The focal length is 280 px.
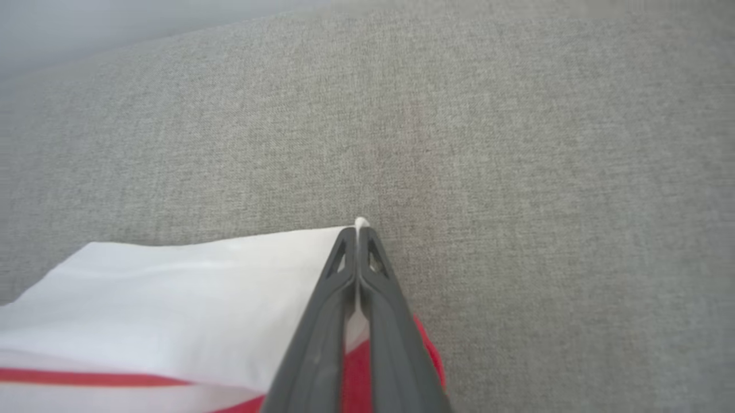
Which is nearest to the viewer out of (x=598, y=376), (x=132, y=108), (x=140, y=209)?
(x=598, y=376)

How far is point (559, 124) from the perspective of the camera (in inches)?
4.31

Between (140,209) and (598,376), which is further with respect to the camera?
(140,209)

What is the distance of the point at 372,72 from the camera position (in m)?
0.131

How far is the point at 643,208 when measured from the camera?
97 millimetres

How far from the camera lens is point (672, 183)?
0.321 ft

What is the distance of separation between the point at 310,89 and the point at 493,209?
9.7cm

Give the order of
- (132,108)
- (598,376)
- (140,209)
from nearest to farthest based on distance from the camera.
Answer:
(598,376) → (140,209) → (132,108)

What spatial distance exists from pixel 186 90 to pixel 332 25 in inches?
3.33

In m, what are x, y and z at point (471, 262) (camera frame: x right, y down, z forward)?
(0.038, 0.021, 0.102)

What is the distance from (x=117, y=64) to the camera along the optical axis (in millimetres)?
164

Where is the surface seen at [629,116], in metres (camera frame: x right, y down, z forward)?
(0.102, -0.035, 0.106)

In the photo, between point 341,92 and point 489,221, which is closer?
point 489,221

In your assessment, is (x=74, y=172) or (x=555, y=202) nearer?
(x=555, y=202)

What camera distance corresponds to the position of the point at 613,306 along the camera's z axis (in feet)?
0.302

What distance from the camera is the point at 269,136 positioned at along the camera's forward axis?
129 millimetres

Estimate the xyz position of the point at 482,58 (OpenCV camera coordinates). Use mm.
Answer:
(51, -65, 125)

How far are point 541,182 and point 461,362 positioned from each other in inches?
2.79

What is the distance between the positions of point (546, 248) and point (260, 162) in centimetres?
11.9

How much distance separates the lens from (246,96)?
0.139m

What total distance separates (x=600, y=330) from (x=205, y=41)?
22.7 cm

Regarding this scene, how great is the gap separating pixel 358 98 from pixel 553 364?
0.125m

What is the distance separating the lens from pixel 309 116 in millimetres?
129
